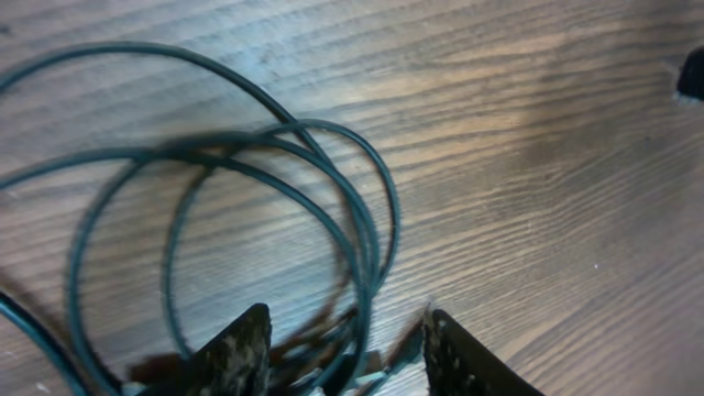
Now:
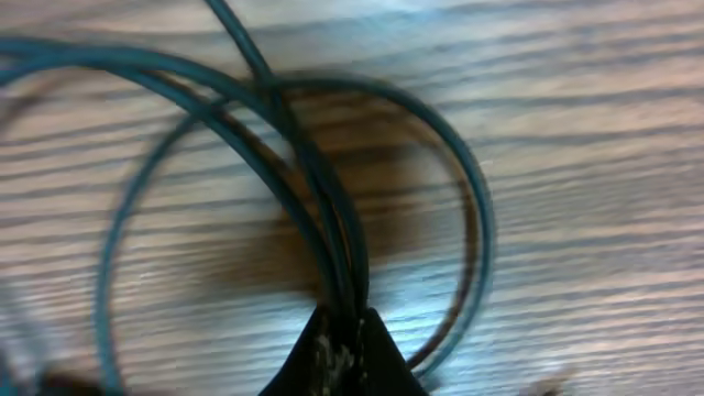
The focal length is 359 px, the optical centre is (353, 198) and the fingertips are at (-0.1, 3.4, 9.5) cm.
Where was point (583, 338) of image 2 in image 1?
[434, 278]
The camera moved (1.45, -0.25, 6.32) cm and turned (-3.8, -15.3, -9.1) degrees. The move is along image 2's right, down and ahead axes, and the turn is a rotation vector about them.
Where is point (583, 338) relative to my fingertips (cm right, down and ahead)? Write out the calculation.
In image 1: (434, 278)
Lens distortion: small
Corrected for the turn = (434, 278) rotated by (3.8, 15.3, 9.1) degrees = (528, 281)
Disparity in y = 281 - 338 = -57 px
Pixels from centre = 281 - 198 = 83 px
Depth = (focal length * move down - pixels from centre * move ahead) / disparity = (359 * (-0.25) - 83 * 6.32) / (-57) = (-89.75 - 524.56) / (-57) = -614.31 / (-57) = 10.8 cm
Right of the camera = (x - centre x) * depth / focal length = (583 - 353) * 10.8 / 359 = 6.9 cm
Down from the camera = (y - centre y) * depth / focal length = (338 - 198) * 10.8 / 359 = 4.2 cm
From the fingertips = (right, down, depth) - fingertips = (6.9, 4.2, 10.8) - (-0.1, 3.4, 9.5) = (7.0, 0.8, 1.3) cm
Between the fingers? no
